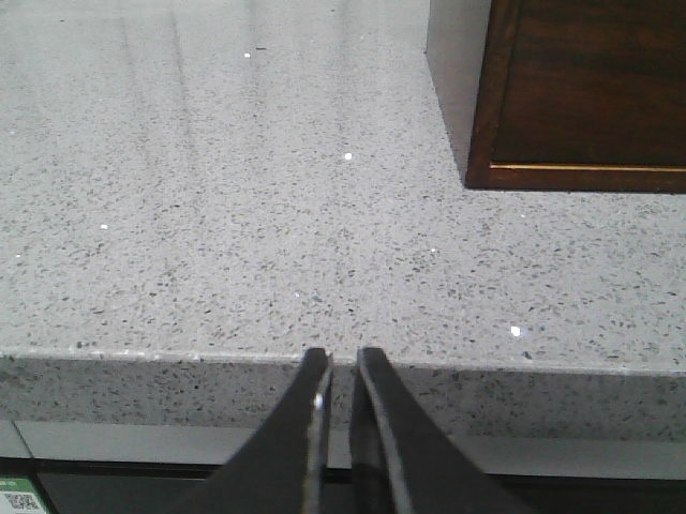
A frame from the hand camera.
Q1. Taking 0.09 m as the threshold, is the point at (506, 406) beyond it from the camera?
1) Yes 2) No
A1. 1) Yes

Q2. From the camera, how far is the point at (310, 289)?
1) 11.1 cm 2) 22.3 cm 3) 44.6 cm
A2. 2) 22.3 cm

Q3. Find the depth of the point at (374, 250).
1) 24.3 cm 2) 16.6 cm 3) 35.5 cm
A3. 1) 24.3 cm

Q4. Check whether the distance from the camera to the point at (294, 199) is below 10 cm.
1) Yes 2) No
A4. 2) No

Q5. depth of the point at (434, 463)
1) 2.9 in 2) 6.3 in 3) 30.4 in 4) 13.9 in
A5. 1) 2.9 in

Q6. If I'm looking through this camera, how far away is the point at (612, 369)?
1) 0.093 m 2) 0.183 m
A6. 2) 0.183 m

